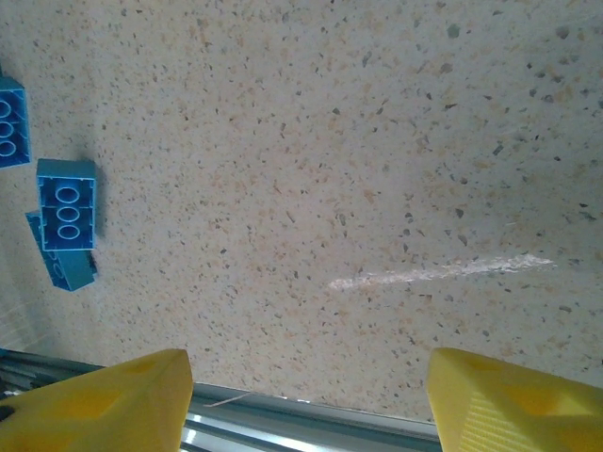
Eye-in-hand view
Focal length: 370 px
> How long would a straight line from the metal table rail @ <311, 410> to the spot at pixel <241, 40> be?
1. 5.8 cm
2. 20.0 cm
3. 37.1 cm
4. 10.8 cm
2
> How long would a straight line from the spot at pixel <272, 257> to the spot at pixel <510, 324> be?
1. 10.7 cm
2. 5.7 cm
1
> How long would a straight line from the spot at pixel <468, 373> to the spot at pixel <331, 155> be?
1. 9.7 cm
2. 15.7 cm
1
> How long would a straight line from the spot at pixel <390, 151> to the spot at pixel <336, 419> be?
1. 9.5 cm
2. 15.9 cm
2
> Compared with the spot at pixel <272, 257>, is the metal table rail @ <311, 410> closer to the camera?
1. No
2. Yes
1
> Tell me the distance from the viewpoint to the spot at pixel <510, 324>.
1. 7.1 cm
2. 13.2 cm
2
